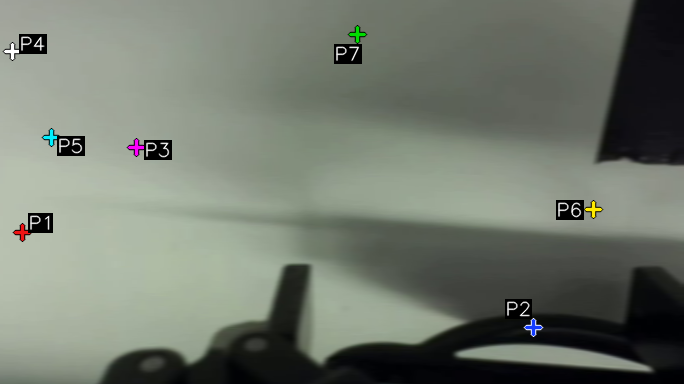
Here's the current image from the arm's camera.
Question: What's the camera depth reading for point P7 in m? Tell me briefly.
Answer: Somewhere near 0.148 m.

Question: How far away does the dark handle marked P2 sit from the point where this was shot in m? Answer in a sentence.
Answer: The depth is 0.180 m.

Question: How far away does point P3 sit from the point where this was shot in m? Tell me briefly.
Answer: Roughly 0.164 m.

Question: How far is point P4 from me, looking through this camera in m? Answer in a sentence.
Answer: That's 0.155 m.

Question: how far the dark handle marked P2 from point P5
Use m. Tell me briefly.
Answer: About 0.151 m apart.

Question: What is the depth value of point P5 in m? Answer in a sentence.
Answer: That's 0.164 m.

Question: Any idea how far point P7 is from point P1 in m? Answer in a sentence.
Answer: My estimate is 0.116 m.

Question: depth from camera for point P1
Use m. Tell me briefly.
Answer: Estimated at 0.178 m.

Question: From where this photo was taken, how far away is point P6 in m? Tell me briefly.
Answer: 0.167 m, roughly.

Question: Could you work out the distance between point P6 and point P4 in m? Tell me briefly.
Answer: Around 0.162 m, point to point.

